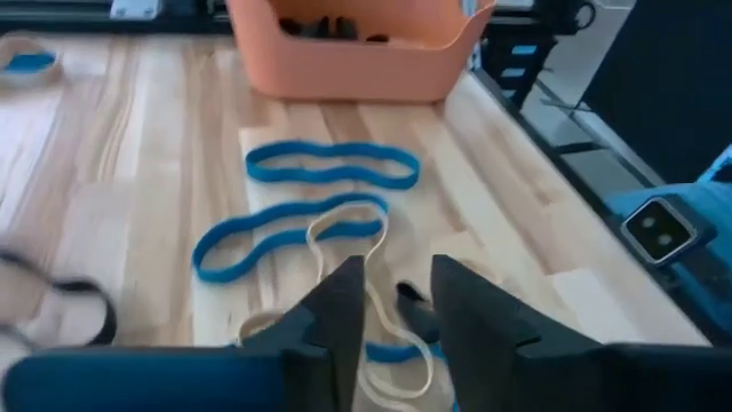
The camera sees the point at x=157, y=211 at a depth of eleven inches.
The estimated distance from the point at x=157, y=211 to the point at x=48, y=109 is seven inches.
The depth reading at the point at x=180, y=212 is eleven inches.
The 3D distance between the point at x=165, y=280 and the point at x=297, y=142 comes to seven inches.
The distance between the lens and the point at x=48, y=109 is fourteen inches.
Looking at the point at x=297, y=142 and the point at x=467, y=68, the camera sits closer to the point at x=297, y=142.
